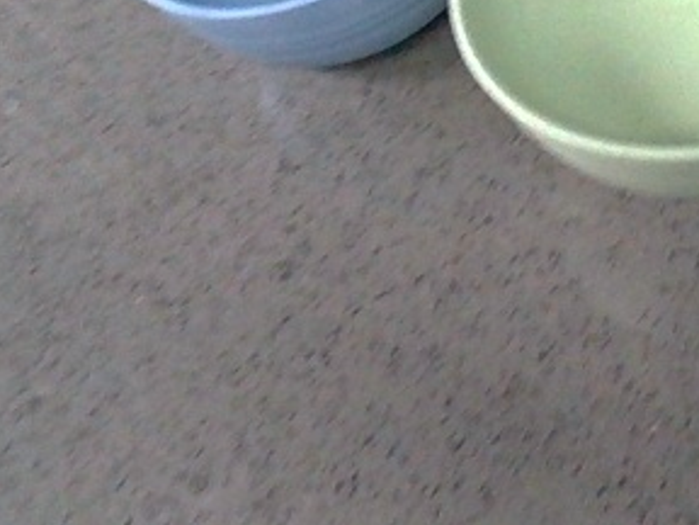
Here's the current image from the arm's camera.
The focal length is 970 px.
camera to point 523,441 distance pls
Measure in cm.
26 cm
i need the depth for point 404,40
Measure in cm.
33 cm
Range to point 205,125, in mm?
367 mm
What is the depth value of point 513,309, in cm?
28 cm
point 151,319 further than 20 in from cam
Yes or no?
no
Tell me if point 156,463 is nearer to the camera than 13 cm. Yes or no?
no
